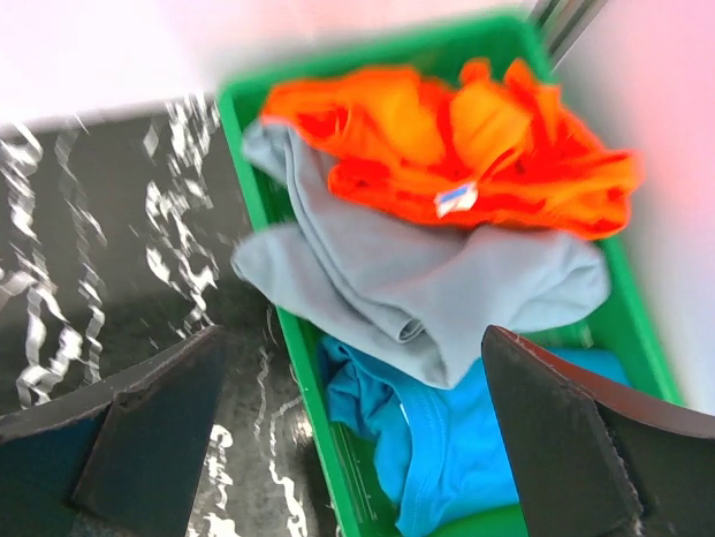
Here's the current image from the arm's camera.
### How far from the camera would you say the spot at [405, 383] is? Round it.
About 30 cm.

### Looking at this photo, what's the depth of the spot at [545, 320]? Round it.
About 31 cm.

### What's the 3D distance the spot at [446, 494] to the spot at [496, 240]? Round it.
About 18 cm.

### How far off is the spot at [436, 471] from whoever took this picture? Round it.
About 30 cm.

